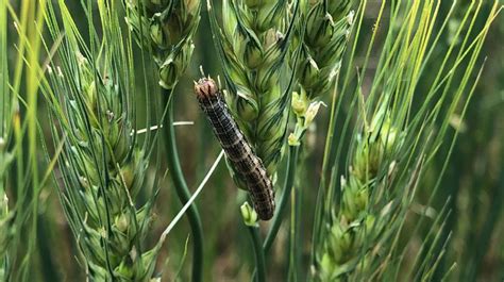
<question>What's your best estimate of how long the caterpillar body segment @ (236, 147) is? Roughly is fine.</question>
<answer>3 centimeters</answer>
